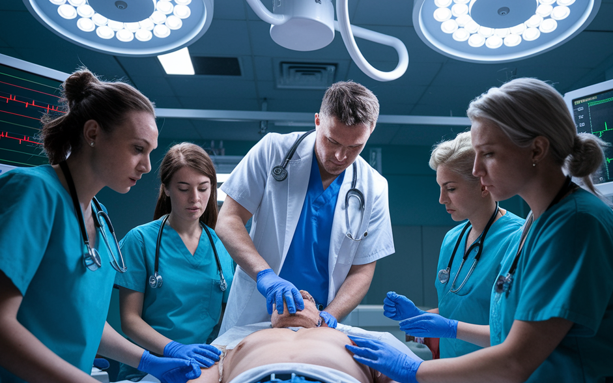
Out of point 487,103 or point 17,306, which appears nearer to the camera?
point 17,306

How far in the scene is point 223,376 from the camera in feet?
4.29

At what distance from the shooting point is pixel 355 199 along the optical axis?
6.30ft

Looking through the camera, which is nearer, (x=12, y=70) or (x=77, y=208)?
(x=77, y=208)

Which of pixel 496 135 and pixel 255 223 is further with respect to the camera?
pixel 255 223

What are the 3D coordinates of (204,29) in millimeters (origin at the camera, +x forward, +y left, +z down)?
(1506, 323, -511)

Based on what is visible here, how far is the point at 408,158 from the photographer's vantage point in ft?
18.7

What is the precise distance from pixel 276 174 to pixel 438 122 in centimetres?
141

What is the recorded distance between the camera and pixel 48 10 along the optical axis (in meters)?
1.48

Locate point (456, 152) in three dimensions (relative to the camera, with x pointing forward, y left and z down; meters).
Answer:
(1.79, -0.58, -0.15)

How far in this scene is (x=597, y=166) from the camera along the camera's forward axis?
1.07 m

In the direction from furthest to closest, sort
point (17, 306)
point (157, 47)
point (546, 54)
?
point (546, 54) > point (157, 47) > point (17, 306)

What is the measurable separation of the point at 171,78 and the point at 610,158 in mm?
3433

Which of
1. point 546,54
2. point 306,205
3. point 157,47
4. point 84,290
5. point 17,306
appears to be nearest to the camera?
point 17,306

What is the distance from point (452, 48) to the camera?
1.58 m

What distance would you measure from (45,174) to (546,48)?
148cm

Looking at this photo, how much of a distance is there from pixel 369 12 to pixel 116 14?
85.2 inches

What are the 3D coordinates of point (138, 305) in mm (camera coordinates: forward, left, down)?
(1841, 672, 457)

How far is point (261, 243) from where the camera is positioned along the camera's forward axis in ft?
6.17

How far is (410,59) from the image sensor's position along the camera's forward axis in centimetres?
375

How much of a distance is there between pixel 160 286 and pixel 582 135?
1.55m

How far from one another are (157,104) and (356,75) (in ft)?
7.01

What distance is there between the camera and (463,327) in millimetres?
1424
